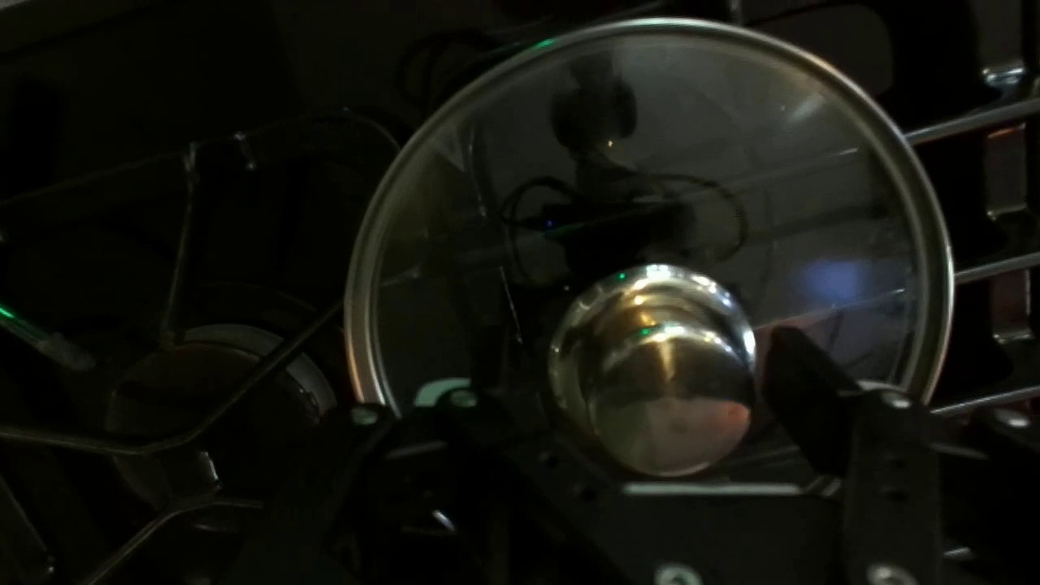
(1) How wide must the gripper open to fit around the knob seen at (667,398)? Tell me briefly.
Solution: roughly 5.7 cm
